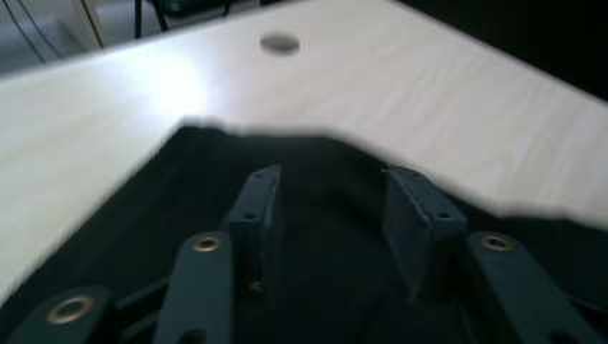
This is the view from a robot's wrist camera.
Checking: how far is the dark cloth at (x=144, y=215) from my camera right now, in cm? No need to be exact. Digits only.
22

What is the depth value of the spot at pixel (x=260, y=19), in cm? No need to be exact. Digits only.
43

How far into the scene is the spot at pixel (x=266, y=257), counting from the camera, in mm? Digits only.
77

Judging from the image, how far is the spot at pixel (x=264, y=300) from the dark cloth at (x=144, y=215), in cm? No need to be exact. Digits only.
18

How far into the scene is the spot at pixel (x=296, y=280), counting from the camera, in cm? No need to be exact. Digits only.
20

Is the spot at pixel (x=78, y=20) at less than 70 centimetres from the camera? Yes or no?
No.

